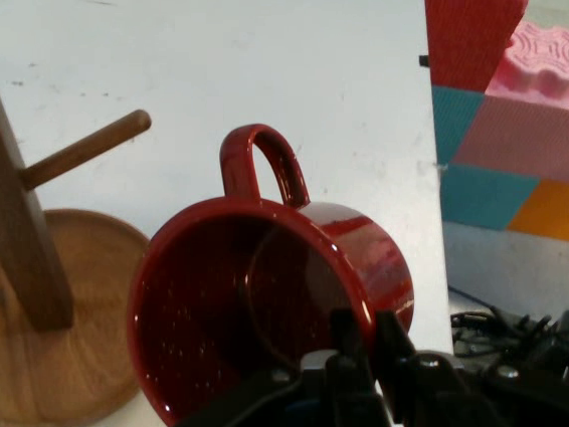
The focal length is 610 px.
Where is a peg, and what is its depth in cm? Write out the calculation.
Location: (84, 148)
Endpoints: (22, 181), (149, 116)
Size in the image = sqrt((149 - 22)^2 + (181 - 116)^2) = 143 px
Physical size ≈ 6.2 cm
Distance = focal length * physical size / size in the image = 610 * 6.2 / 143 = 26.4 cm
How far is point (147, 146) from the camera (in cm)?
46.7
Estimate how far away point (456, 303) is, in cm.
108.9
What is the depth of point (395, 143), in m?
0.487
